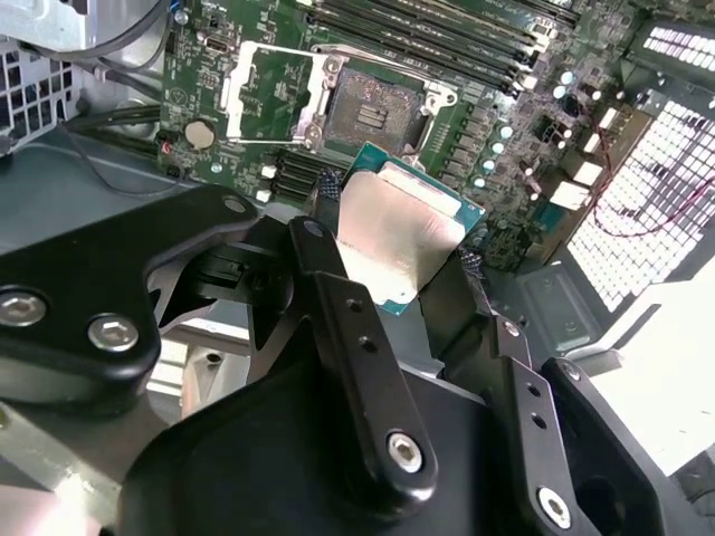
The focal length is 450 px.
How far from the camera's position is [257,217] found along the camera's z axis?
4.18 inches

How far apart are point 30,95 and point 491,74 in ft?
0.948

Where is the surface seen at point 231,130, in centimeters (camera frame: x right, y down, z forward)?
(-7.6, -8.4, 27.3)

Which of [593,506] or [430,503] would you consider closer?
[430,503]

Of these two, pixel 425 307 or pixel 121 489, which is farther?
pixel 425 307

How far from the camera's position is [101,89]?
1.050 feet

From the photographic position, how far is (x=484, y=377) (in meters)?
0.103

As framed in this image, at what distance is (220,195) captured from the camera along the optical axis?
0.104 meters

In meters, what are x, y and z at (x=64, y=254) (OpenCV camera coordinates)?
(-0.046, -0.002, 0.069)

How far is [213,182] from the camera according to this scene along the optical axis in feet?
1.123

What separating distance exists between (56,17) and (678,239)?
0.329 metres

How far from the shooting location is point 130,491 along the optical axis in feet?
0.170

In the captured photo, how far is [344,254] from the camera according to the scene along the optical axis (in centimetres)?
15.1

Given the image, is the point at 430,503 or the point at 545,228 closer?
the point at 430,503

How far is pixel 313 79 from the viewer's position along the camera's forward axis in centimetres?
28.8

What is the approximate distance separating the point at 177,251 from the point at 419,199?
8.0 centimetres

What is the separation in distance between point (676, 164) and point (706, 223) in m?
0.048
